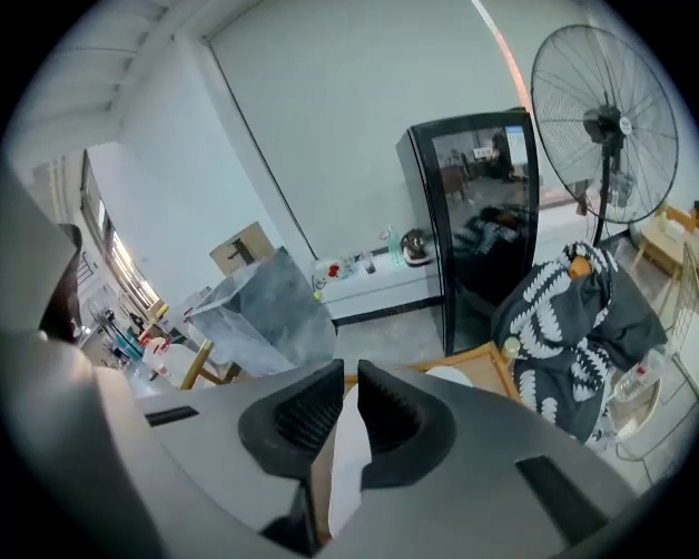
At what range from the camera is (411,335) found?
1093mm

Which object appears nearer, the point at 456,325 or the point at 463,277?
the point at 463,277

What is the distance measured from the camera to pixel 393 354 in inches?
40.96

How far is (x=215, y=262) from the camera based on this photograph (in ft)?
3.818

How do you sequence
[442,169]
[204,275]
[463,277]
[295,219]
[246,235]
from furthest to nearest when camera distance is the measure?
[204,275] → [295,219] → [246,235] → [463,277] → [442,169]

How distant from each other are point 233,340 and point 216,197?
0.903 meters

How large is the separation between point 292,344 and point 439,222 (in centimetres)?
86.8

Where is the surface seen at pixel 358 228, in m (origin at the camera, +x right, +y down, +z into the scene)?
(0.066, -0.356, 1.145)

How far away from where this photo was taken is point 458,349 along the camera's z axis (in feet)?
2.645

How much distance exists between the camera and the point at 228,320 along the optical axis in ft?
2.096

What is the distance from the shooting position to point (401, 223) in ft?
3.543

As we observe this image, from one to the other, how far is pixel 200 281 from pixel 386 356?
179.5 cm

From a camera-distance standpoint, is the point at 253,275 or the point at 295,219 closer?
the point at 253,275

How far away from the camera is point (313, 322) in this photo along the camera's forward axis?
3.584 feet

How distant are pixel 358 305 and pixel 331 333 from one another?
1.032 feet

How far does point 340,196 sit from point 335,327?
1.028 m

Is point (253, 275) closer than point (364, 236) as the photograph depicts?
Yes

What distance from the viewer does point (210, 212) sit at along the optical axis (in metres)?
0.926

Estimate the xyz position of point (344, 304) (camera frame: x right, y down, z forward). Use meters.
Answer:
(-0.039, 0.194, 1.277)

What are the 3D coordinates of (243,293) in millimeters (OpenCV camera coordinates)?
(-449, 59, 637)

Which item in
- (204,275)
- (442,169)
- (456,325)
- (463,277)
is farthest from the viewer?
(204,275)

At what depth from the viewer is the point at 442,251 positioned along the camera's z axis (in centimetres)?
50.8

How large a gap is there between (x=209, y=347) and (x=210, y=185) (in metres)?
1.052
